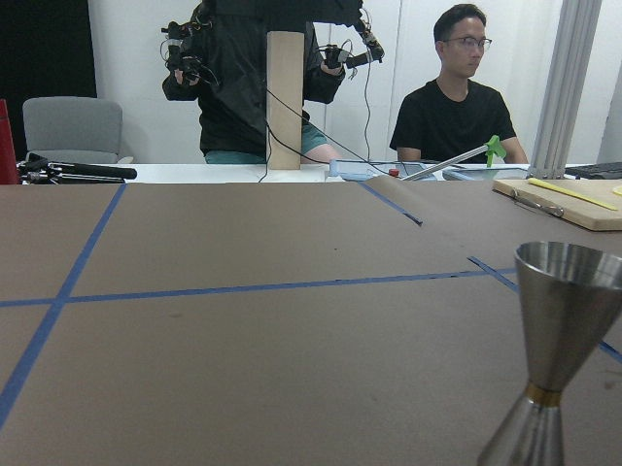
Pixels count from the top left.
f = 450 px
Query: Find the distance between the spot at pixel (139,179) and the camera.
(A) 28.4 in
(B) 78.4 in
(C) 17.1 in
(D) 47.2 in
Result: D
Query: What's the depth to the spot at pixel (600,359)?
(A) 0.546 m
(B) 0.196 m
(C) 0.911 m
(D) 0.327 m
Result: D
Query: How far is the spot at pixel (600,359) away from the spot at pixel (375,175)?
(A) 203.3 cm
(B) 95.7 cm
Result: B
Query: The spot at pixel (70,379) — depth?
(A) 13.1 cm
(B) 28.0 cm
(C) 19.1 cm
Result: B
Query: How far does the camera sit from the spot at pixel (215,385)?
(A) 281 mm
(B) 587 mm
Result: A
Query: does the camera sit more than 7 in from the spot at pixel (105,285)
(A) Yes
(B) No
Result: A
